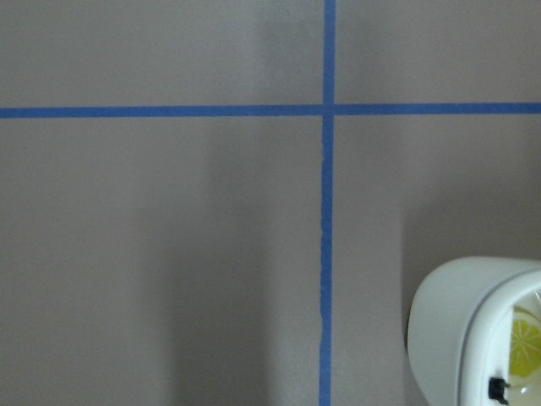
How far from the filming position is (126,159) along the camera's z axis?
0.361 meters

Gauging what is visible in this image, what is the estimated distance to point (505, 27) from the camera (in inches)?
13.51

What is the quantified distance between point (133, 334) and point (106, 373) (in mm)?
42

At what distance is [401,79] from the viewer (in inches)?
13.66

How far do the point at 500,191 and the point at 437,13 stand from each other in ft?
0.549

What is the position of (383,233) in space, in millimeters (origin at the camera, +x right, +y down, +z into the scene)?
(98, 27, 341)

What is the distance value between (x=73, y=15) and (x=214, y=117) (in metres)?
0.171

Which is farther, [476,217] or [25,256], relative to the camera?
[25,256]

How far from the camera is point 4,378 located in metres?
0.358

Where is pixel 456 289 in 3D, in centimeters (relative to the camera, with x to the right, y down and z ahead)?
(12.0, 5.7, 25.2)

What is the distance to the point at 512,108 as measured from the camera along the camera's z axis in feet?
1.113

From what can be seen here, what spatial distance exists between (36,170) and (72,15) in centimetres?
15.1

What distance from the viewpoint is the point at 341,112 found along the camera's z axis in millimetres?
349

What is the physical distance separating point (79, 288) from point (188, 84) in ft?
0.696

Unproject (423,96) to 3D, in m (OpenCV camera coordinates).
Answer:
(0.134, -0.093, 0.345)

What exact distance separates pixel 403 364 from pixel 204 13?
1.185 ft

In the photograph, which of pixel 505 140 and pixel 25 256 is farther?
pixel 25 256

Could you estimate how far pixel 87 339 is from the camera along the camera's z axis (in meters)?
0.355

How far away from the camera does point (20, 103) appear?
371 mm

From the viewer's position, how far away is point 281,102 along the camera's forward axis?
0.353 metres
